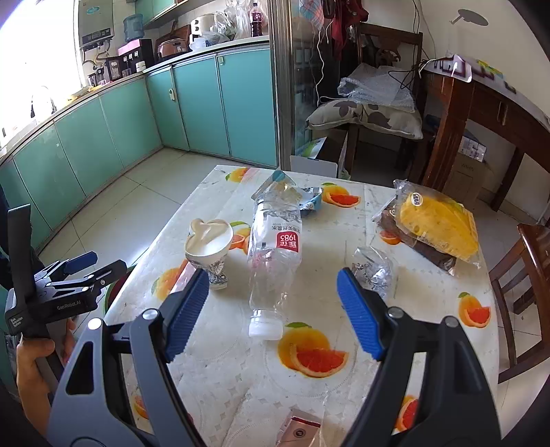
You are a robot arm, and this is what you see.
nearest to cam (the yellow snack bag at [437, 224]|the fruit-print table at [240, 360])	the fruit-print table
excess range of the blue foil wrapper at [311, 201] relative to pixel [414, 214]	85 millimetres
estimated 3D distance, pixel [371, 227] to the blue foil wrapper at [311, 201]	97 millimetres
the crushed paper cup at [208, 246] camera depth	190 millimetres
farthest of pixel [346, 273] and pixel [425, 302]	pixel [425, 302]
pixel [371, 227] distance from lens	287 millimetres
